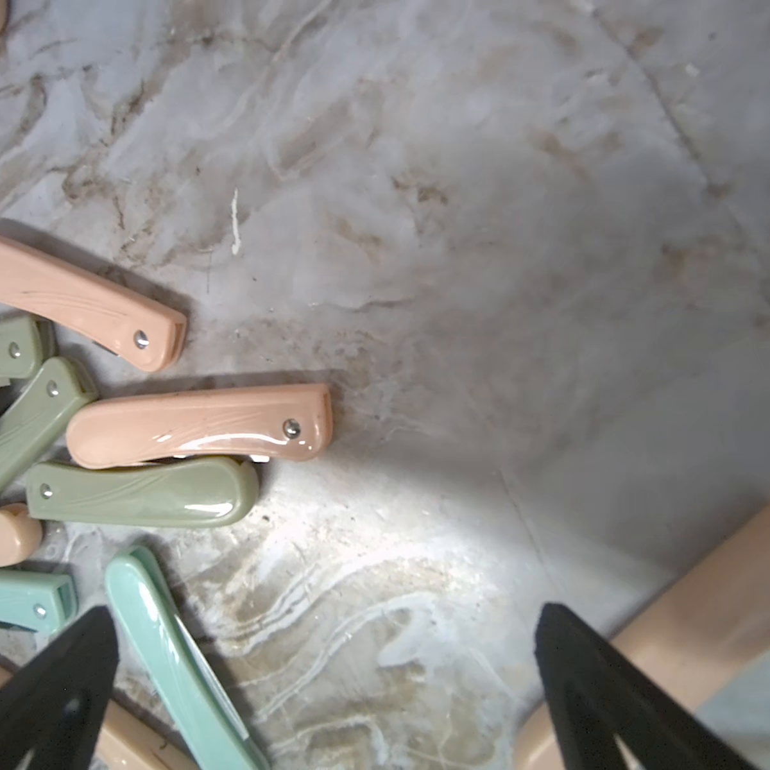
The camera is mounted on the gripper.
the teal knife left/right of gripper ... Left
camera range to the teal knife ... 6.1 inches
